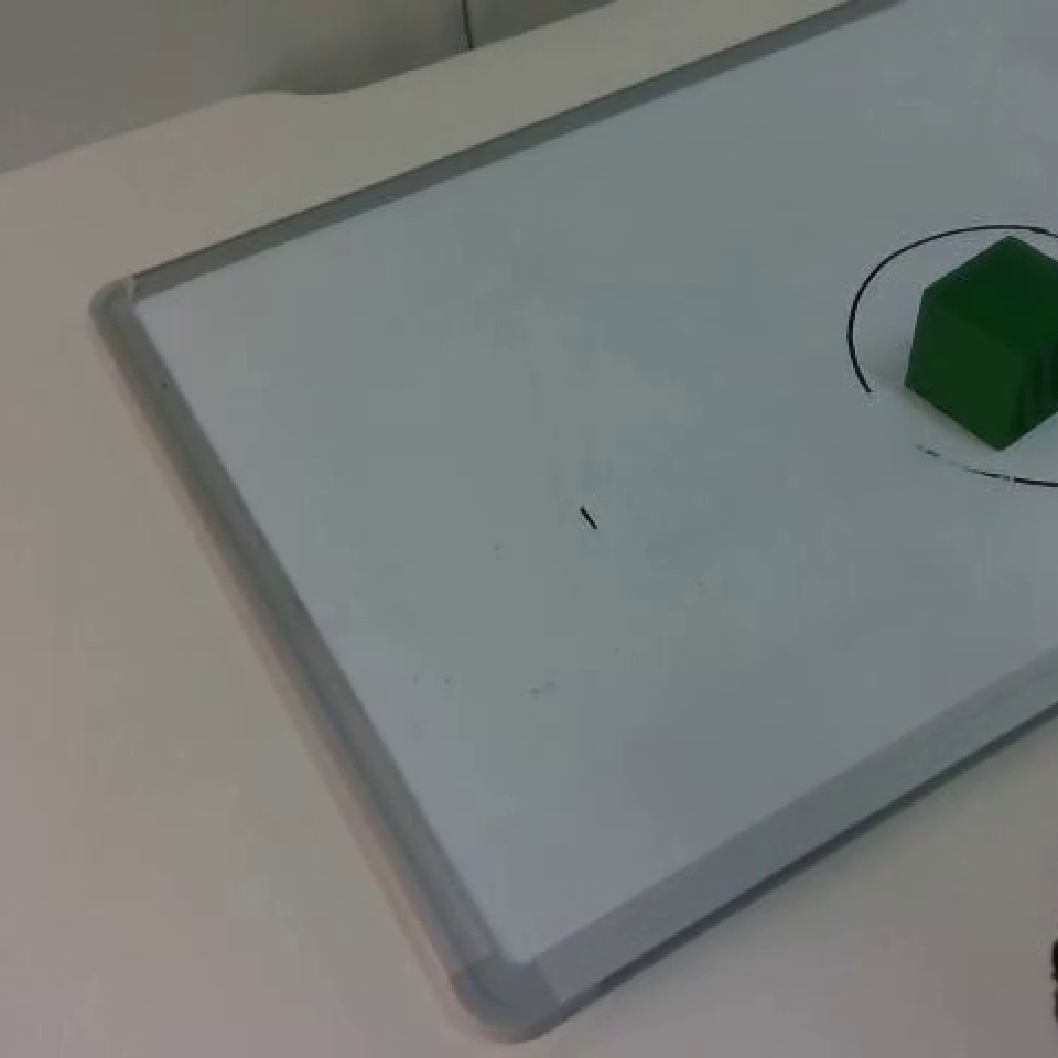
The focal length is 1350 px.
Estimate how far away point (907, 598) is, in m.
0.473
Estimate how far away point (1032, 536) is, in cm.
48.8
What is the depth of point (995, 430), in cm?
50.8
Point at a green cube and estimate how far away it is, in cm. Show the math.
Location: (1008, 331)
Endpoints: (953, 417), (1055, 263)
Apparent size = sqrt((1055 - 953)**2 + (417 - 263)**2) = 185 px
Actual size ~ 6.6 cm
Distance from the camera = focal length * actual size / apparent size = 1350 * 6.6 / 185 = 48.2 cm
